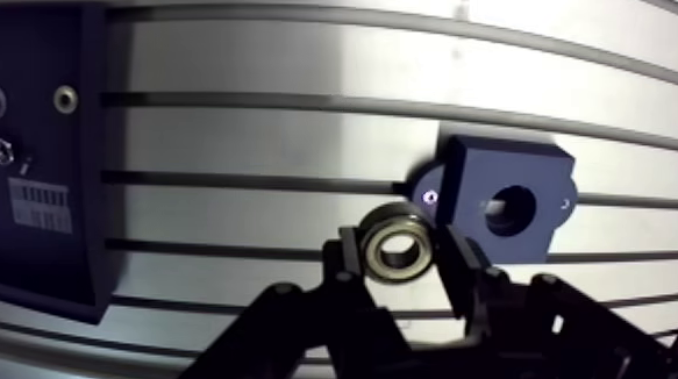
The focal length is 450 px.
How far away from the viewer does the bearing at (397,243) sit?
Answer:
The scene depth at the bearing at (397,243) is 18.4 centimetres.
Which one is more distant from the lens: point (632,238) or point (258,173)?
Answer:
Out of point (632,238) and point (258,173), the one further from the camera is point (632,238).
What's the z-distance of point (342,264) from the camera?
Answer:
Point (342,264) appears at a camera distance of 14.8 centimetres.
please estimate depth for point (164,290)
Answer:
The z-distance from the camera to point (164,290) is 29.2 centimetres.
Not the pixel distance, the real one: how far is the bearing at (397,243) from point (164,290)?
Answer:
The actual distance between the bearing at (397,243) and point (164,290) is close to 18.8 centimetres.
